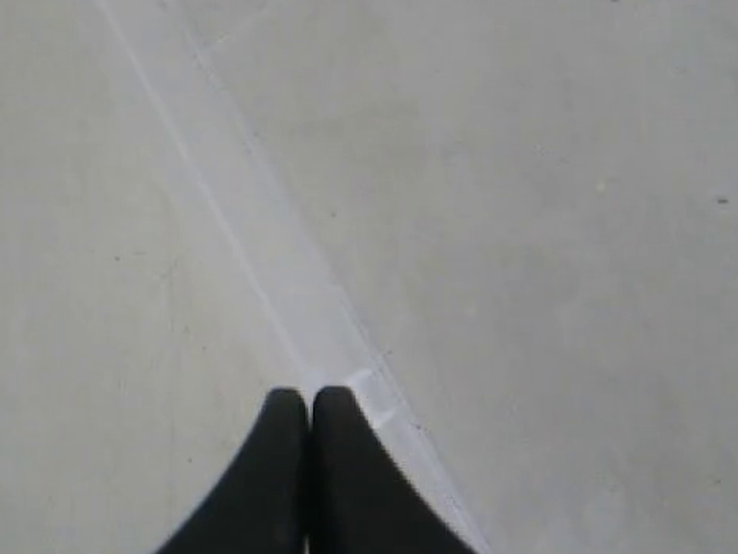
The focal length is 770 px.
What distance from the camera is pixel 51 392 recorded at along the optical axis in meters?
0.253

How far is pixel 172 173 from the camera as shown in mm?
244

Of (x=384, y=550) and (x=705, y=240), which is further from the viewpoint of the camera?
(x=705, y=240)

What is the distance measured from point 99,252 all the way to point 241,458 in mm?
174

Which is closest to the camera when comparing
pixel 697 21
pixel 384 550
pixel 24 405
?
pixel 384 550

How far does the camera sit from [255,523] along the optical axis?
0.080m

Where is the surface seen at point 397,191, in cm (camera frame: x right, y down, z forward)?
(0.8, -2.6, 23.0)

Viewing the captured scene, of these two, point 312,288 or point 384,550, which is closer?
point 384,550

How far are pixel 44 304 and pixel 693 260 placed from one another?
0.198m

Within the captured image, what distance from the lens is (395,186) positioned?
23.0cm

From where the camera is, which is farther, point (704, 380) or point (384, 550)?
point (704, 380)

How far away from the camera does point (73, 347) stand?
251 mm

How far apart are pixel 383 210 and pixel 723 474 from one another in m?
0.114

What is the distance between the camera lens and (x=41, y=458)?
253 millimetres

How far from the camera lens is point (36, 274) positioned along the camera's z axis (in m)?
0.254

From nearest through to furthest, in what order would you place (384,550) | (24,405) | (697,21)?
(384,550), (697,21), (24,405)

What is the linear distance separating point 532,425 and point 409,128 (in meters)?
0.092

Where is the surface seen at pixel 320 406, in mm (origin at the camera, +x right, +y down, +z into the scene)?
(-7, 18, 108)

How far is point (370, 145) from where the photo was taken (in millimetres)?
232

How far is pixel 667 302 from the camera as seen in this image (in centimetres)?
21.6

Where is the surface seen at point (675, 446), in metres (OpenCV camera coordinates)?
(0.081, 0.044, 0.216)

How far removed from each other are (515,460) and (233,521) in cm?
15.6

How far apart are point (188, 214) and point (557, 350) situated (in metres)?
0.119
